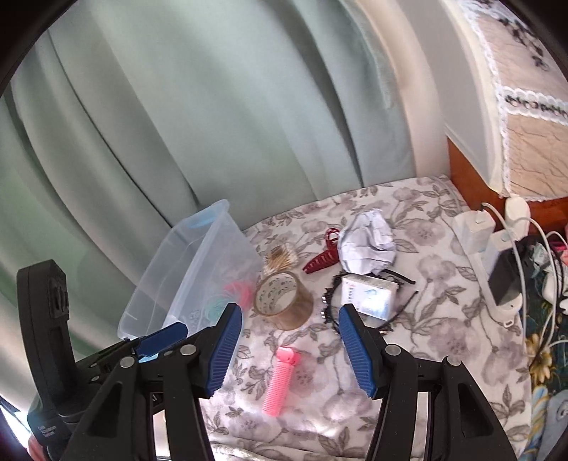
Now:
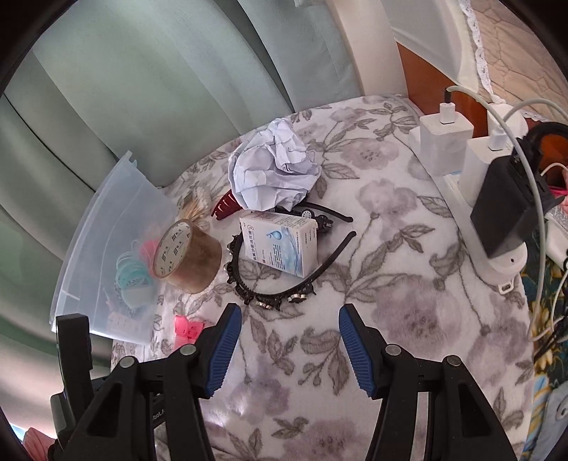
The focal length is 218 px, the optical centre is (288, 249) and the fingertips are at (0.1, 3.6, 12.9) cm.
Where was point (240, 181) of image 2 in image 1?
[350, 253]
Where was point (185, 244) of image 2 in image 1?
[290, 292]
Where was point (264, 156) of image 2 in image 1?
[363, 236]
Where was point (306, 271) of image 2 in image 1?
[388, 316]
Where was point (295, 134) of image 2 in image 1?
[385, 222]
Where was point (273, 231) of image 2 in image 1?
[370, 289]
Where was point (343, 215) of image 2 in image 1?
[409, 279]
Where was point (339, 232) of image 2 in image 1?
[407, 290]
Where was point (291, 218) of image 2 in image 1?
[381, 281]
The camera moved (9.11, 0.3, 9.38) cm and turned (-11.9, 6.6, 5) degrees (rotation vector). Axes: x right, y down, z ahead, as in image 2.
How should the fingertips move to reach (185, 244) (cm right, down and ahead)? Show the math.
In image 1: (290, 292)
Lens distortion: too large to triangulate
Estimated depth ≈ 29.7 cm
Right of the camera ≈ -15.2 cm
Down from the camera ≈ -0.7 cm
Offset = (right, down, depth) - fingertips = (-15.2, -0.7, 29.7) - (0.1, 3.6, 12.9) = (-15.3, -4.3, 16.8) cm
Between the fingers? no
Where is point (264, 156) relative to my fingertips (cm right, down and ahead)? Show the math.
In image 1: (363, 236)
Lens distortion: too large to triangulate
Estimated depth ≈ 18.9 cm
Right of the camera ≈ -2.2 cm
Down from the camera ≈ -8.6 cm
Offset = (right, down, depth) - fingertips = (-2.2, -8.6, 18.9) - (0.1, 3.6, 12.9) = (-2.3, -12.2, 6.0) cm
Between the fingers? no
